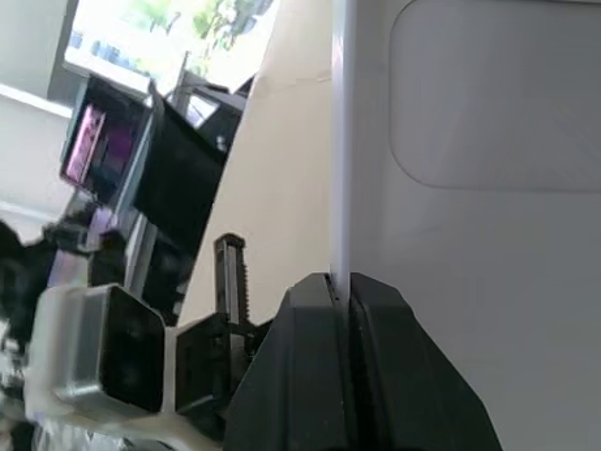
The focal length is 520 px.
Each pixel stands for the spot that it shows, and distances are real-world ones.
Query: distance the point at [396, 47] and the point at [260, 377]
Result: 95 mm
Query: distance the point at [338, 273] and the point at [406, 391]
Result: 26 mm
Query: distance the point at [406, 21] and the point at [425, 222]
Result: 50 mm
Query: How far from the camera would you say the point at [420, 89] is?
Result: 130 mm
